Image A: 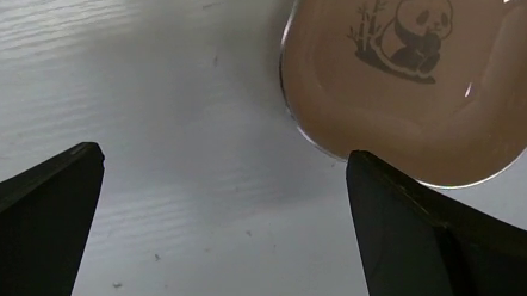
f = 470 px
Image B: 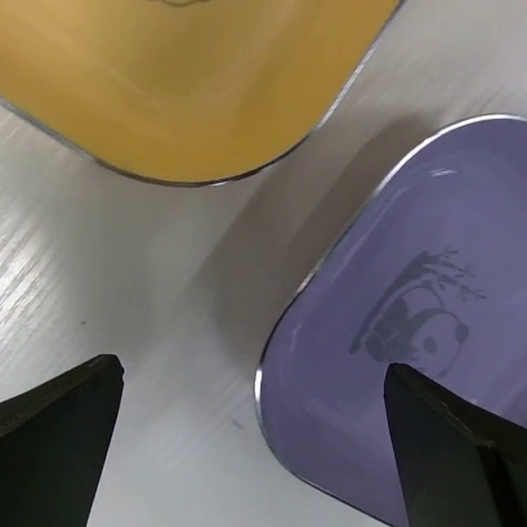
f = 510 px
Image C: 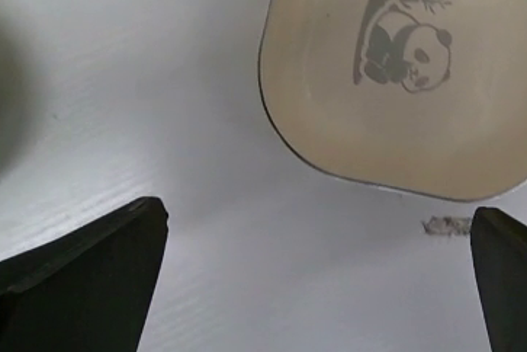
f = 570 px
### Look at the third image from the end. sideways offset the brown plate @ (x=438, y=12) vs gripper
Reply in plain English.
I'd say 10.9 cm to the right.

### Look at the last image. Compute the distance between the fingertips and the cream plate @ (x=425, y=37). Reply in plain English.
approx 15.8 cm

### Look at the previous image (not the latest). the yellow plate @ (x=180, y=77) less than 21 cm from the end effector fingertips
yes

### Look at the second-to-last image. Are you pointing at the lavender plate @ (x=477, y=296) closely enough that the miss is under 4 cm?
no

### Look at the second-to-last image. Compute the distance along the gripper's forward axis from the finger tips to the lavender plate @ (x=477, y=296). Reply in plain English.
Looks like 5.9 cm.

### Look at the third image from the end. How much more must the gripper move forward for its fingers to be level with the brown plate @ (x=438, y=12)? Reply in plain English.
About 11.3 cm.

